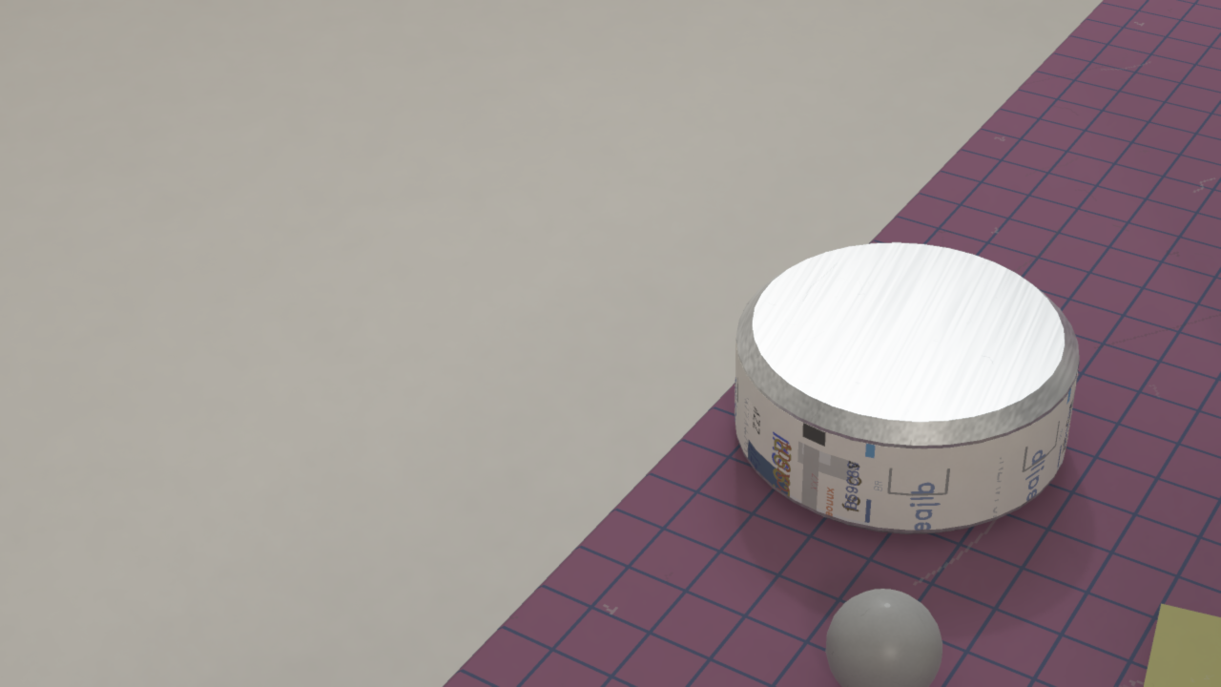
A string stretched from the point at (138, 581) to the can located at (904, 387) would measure 106.7 centimeters.
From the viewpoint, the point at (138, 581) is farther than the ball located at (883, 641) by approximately 100.8 centimeters.
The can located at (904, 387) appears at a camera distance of 42.5 centimeters.
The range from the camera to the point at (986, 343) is 43.8 centimeters.
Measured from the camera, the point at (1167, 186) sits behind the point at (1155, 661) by 16.8 centimeters.
